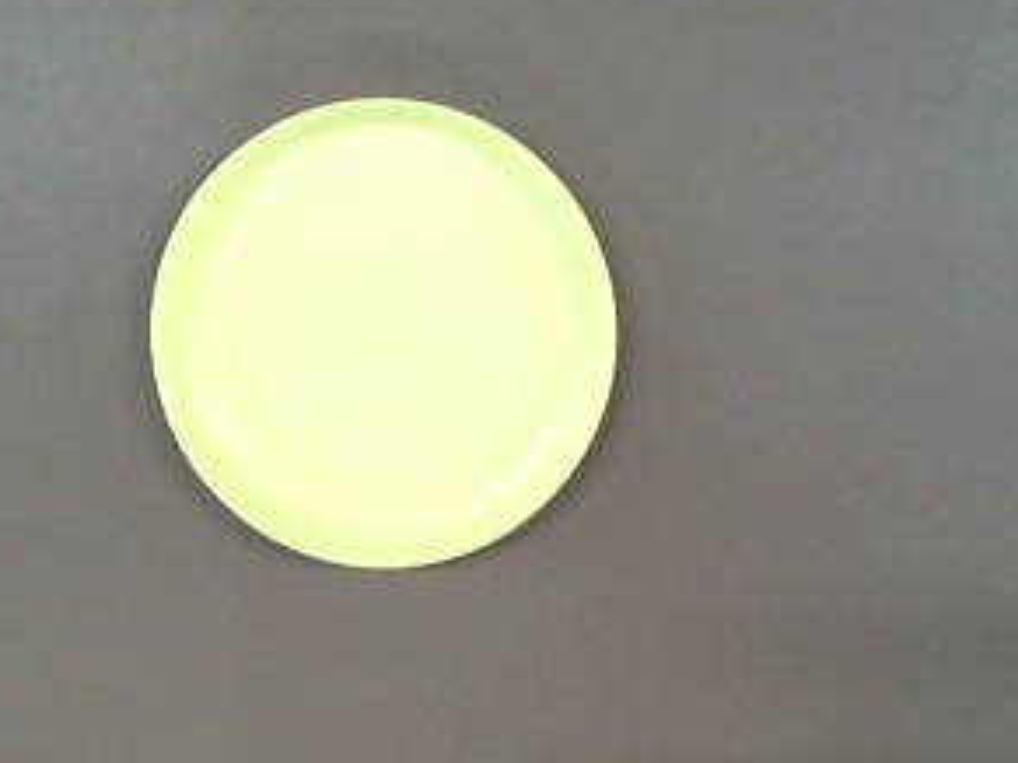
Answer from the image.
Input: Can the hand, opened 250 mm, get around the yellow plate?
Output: yes
